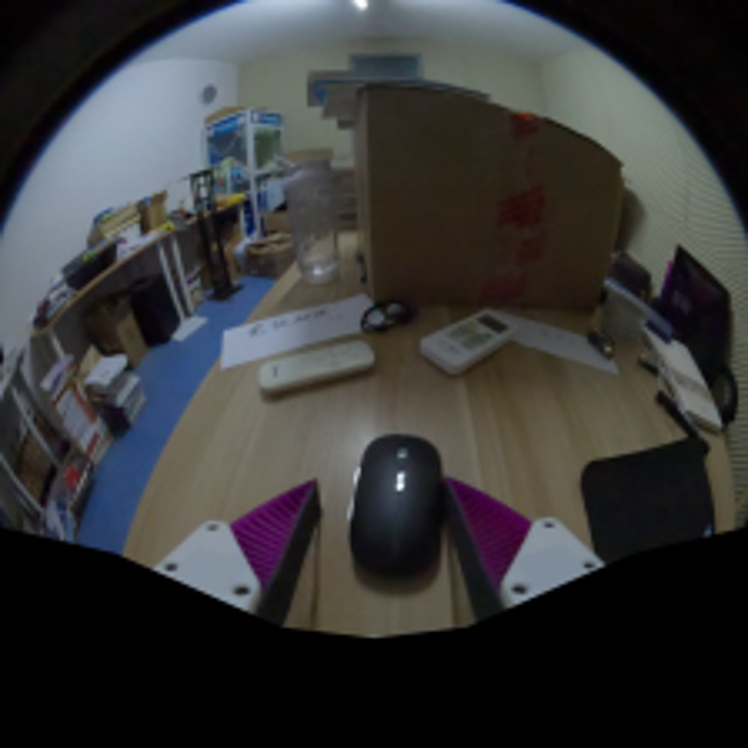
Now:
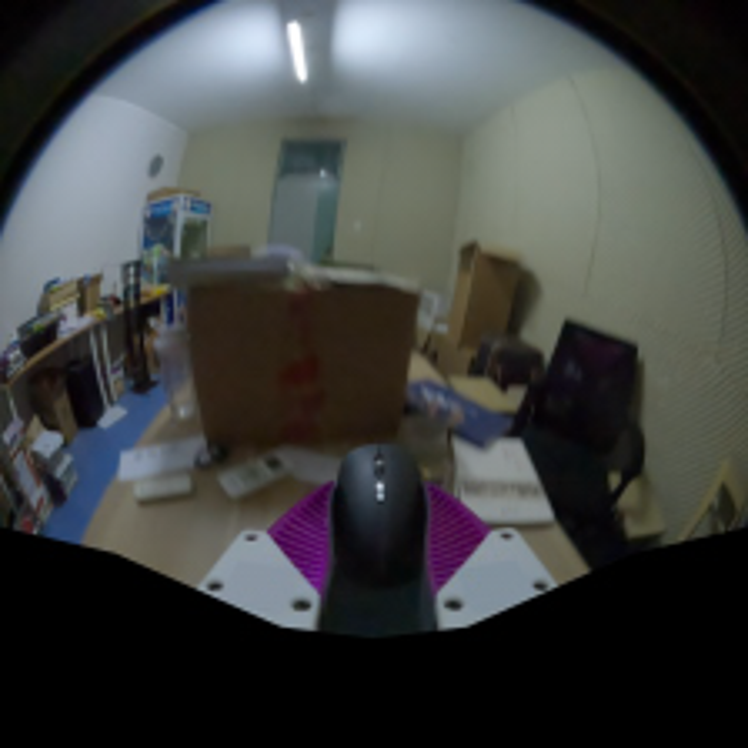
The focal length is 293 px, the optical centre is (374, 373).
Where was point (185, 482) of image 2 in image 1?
[360, 351]
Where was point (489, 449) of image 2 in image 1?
[671, 347]
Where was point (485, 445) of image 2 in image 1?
[669, 343]
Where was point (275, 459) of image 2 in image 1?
[491, 318]
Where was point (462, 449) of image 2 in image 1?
[656, 340]
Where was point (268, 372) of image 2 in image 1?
[485, 200]
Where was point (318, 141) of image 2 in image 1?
[392, 55]
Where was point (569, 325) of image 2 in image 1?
[681, 252]
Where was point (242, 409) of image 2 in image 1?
[439, 249]
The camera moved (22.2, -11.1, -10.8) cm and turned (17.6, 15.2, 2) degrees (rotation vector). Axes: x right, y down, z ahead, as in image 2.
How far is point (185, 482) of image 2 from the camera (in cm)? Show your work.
Match in image 1: (360, 351)
Lens distortion: too large to triangulate
Depth by eye ≈ 38.0 cm
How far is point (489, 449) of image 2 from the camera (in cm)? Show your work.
Match in image 1: (671, 347)
Lens distortion: too large to triangulate
Depth by eye ≈ 56.7 cm
